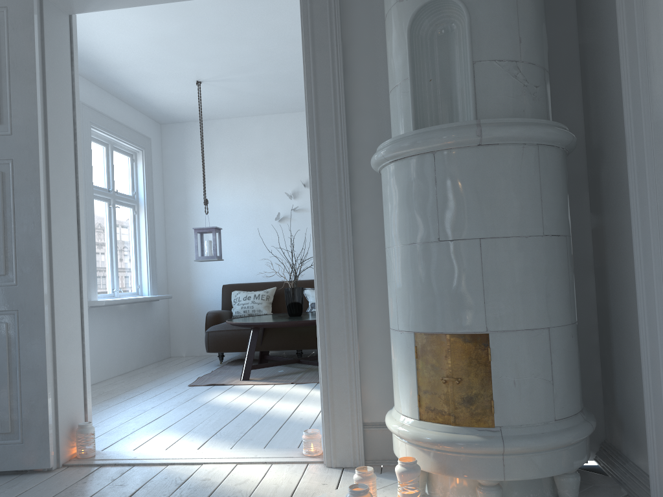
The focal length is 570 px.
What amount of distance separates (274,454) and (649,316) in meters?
1.75

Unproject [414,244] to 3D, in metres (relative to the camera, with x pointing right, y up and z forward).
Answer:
(0.30, 0.05, 2.05)

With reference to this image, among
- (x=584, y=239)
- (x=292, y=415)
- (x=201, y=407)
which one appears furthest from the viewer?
(x=201, y=407)

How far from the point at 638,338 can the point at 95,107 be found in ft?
16.7

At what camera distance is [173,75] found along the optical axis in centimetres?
537

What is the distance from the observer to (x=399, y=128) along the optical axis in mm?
2199

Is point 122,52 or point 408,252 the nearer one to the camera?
point 408,252

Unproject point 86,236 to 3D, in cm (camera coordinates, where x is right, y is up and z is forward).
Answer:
(-216, 20, 507)

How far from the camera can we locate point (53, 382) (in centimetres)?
277

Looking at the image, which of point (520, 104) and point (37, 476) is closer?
point (520, 104)

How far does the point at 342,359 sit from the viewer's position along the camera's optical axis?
101 inches

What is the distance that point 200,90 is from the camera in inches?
219

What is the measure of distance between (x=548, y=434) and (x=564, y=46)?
1.67m

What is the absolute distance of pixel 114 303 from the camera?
5173 mm

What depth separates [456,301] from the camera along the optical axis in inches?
76.7

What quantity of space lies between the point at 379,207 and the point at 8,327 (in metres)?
1.84

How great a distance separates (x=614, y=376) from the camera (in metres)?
2.30

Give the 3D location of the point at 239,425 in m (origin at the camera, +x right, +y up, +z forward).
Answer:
(-0.54, -0.98, 3.39)

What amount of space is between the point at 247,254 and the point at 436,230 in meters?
4.98

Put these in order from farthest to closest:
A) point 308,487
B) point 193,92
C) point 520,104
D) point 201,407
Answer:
point 193,92
point 201,407
point 308,487
point 520,104

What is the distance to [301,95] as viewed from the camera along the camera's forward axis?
6.15 metres

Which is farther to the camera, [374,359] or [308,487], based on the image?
[374,359]

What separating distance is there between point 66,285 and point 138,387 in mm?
2233
